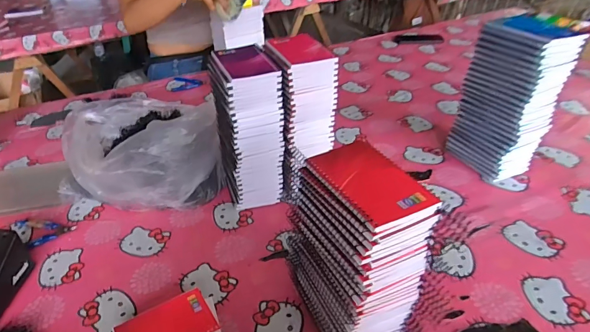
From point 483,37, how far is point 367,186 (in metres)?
0.537

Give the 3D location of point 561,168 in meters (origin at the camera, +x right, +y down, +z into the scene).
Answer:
(0.551, 0.007, 0.908)

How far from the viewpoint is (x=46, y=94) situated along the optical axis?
220.4 centimetres

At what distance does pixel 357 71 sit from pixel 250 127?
820 mm

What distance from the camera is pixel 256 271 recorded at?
2.110 ft

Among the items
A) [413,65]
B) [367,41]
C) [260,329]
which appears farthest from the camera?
[367,41]

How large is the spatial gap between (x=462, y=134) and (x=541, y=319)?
0.415 meters

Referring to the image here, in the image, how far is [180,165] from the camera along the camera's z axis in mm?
692

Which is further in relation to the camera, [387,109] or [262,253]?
[387,109]

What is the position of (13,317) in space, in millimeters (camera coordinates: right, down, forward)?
(-442, 239, 536)

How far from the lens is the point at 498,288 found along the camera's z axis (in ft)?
2.109

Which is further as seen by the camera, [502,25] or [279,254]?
[502,25]

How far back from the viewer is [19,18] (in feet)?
6.715

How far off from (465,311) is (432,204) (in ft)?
0.944

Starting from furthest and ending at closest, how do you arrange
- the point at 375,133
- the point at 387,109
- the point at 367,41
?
the point at 367,41
the point at 387,109
the point at 375,133

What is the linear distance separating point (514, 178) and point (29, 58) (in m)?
2.260

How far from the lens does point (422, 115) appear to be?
1.106 metres

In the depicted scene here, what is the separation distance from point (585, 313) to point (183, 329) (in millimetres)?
584

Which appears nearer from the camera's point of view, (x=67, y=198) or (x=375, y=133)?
(x=67, y=198)

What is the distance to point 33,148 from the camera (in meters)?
0.932

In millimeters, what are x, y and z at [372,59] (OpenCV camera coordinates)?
(267, -385, 1459)

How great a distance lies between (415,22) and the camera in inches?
95.15

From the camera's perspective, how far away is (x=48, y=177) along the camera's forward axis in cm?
88.0
